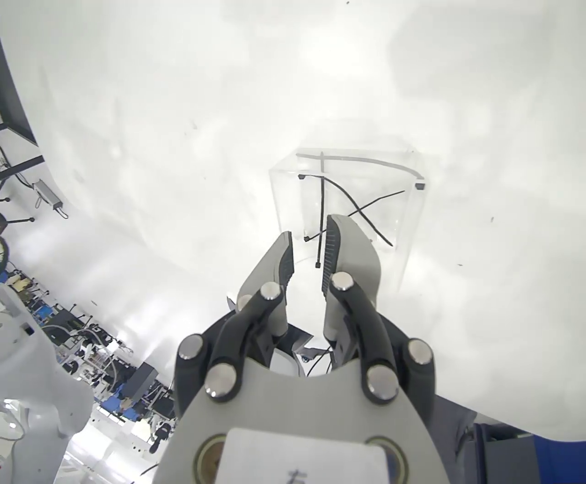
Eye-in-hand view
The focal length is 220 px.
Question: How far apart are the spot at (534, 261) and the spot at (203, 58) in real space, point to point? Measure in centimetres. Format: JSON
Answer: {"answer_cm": 27.2}

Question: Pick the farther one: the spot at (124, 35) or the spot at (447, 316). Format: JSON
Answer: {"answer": "spot at (447, 316)"}

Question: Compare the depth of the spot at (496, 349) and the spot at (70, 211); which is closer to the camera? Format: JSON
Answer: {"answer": "spot at (496, 349)"}

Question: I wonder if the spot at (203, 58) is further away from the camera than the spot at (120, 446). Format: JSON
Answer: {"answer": false}

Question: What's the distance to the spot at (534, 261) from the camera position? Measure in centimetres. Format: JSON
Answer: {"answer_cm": 14.8}

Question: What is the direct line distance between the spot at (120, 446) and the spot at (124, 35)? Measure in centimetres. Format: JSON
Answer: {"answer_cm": 477.0}

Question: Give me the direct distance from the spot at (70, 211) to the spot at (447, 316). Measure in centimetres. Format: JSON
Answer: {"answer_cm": 294.3}

